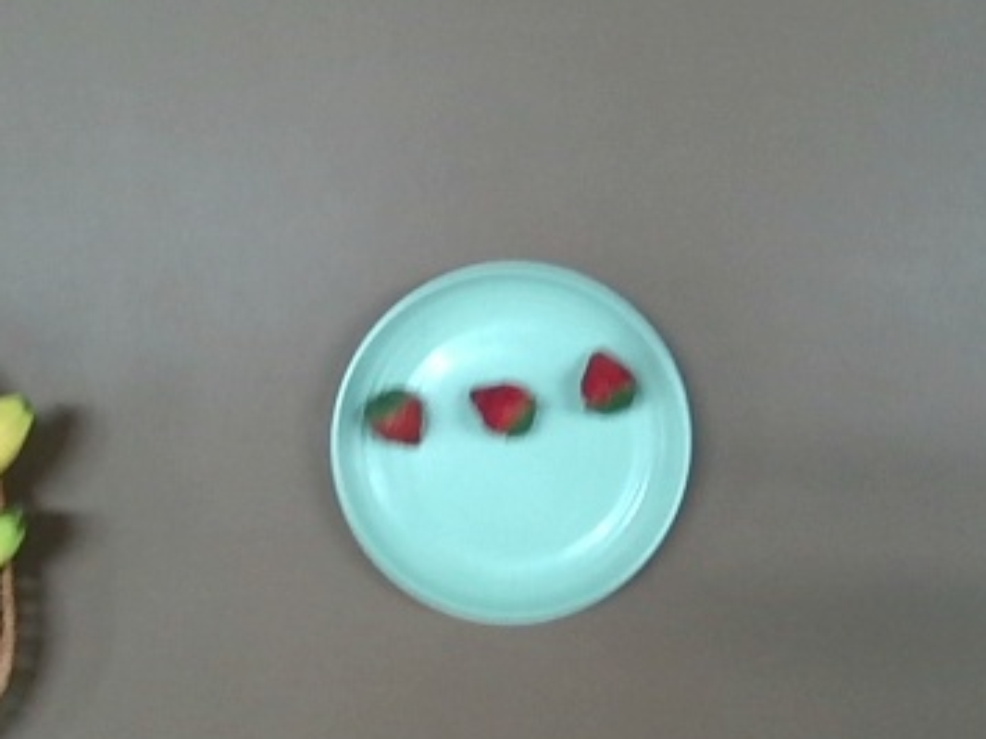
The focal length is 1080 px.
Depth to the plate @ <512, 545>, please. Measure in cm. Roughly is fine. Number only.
62
